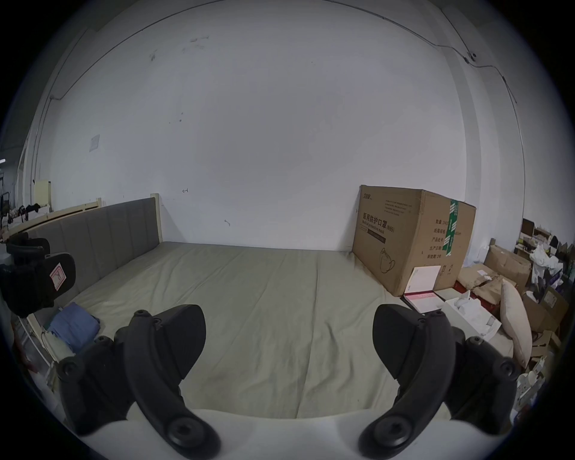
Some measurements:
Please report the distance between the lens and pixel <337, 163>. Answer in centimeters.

That's 105 cm.

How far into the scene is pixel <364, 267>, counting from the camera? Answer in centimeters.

It's roughly 94 cm from the lens.

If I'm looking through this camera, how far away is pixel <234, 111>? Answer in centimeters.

Maybe 94 cm.

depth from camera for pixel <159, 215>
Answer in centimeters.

Somewhere near 106 cm.

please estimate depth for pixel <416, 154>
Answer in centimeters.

Looks like 101 cm.

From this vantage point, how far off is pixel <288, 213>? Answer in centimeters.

About 112 cm.

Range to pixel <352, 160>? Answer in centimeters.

Roughly 104 cm from the viewpoint.

